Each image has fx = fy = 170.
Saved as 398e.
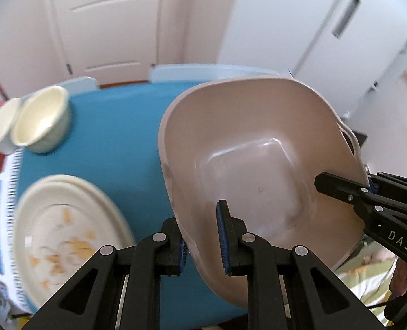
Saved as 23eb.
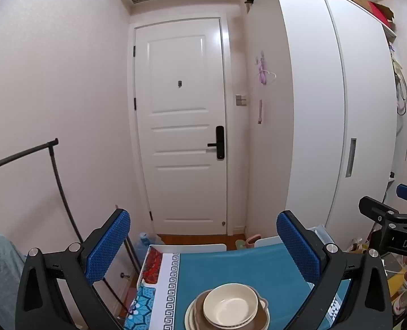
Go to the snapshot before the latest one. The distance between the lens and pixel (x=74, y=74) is 86.0 cm.
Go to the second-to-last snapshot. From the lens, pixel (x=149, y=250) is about 6.4 cm away.
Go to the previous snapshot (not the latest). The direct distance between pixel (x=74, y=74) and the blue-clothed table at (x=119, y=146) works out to 123.0 cm.
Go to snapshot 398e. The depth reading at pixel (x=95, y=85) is 22.3 cm.
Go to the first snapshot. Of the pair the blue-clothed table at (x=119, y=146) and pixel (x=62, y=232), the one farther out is the blue-clothed table at (x=119, y=146).
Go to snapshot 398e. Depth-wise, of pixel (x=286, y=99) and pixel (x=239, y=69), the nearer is pixel (x=286, y=99).
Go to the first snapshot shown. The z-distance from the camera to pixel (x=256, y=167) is 14.7 cm.
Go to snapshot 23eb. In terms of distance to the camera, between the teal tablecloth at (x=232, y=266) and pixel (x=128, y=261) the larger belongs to pixel (x=128, y=261).
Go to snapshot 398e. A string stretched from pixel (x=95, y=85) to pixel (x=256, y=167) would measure 27.2 cm.
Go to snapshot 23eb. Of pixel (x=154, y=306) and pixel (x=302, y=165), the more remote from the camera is pixel (x=302, y=165).
